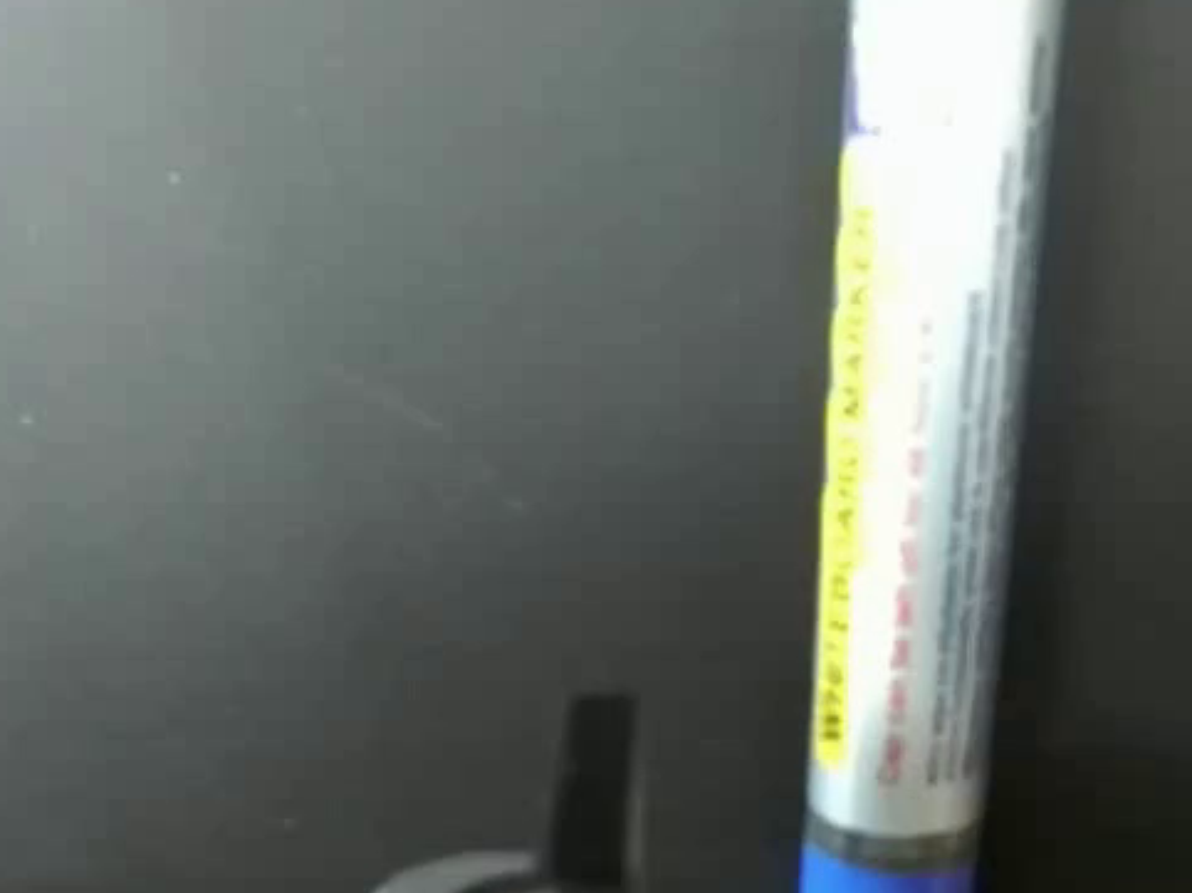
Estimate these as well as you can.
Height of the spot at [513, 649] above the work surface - 0.0 cm.
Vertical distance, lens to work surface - 18.4 cm.
